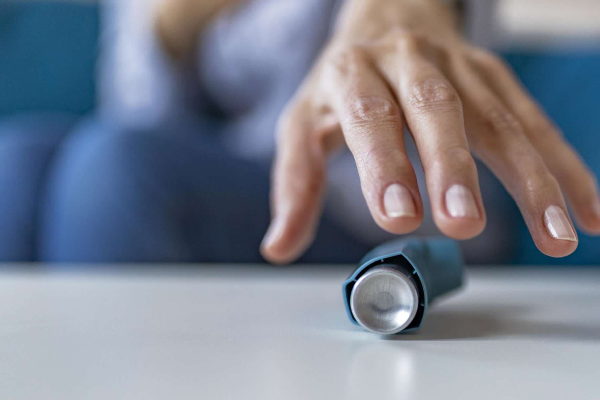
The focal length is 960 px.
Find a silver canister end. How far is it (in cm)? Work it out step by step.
Pixel: (384, 300)
Endpoints: (365, 328), (404, 270)
Size in the image = √((404 - 365)² + (328 - 270)²) = 70 px
Physical size ≈ 2.3 cm
Depth = focal length · physical size / size in the image = 960 · 2.3 / 70 = 31.5 cm
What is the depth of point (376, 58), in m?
0.402
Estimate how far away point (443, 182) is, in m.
0.318
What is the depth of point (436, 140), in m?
0.334
